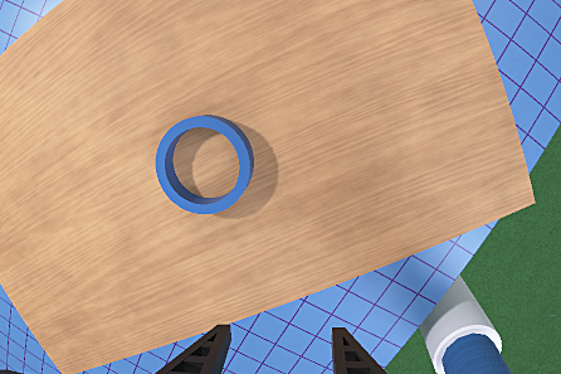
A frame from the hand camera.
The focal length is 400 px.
Question: How far in front of the tool tip does the roll of tape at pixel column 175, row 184 sit along the gripper's pointing direction, ignoring sideways offset? Roughly is fine.
Answer: 27 centimeters

Question: How far above or below the gripper's pointing line is the spot at pixel column 533, row 24 in the wrist camera image? Roughly is fine.
Answer: up by 17 centimeters

Question: Left or right of the gripper: the roll of tape?
Answer: left

Question: Which way must you shift to be aligned with the spot at pixel column 84, row 140: left or right?
Answer: left

Question: State the lateral offset of the spot at pixel column 533, row 24 with respect to the gripper tips. Roughly is fine.
Answer: right by 24 centimeters

Question: Along the gripper's axis, how far is the spot at pixel column 533, row 24 ahead of the jaws? Roughly is fine.
Answer: 27 centimeters

Question: vertical gripper-frame offset to the spot at pixel column 84, row 140? Roughly is fine.
Answer: up by 5 centimeters

